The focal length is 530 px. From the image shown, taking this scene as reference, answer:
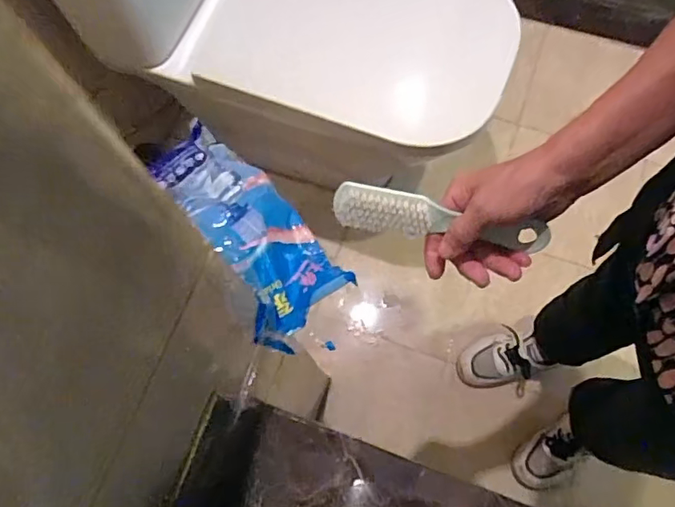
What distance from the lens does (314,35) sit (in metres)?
1.217

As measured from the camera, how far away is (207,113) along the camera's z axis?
121.9cm

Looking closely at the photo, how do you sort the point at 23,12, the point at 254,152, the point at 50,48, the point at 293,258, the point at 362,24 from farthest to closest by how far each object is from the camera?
the point at 254,152 → the point at 362,24 → the point at 50,48 → the point at 23,12 → the point at 293,258

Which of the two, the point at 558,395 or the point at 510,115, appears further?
the point at 510,115

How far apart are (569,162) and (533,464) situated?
0.855 m

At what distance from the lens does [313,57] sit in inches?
49.88

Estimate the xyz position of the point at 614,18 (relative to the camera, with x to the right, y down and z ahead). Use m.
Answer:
(0.769, -0.651, 1.465)

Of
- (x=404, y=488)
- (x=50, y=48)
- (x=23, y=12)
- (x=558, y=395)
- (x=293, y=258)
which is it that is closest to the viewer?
(x=404, y=488)

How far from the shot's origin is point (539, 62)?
1477mm

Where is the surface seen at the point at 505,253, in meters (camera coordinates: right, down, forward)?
(0.133, 0.000, 0.419)

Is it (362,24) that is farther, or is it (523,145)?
(523,145)

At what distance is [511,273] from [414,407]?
0.805m

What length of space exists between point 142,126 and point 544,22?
3.597 ft

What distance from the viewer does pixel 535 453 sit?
3.418 feet

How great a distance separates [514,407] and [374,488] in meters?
0.776

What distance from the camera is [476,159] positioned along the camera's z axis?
1.459 metres

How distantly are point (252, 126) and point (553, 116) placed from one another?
2.794ft

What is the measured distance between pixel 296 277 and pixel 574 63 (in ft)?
4.448

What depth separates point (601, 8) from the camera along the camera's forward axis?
1.443 m

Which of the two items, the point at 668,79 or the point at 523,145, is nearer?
the point at 668,79

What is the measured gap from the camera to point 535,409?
1104 mm

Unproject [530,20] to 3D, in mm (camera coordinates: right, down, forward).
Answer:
(524, -633, 1432)

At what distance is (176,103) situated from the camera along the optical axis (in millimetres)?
1152
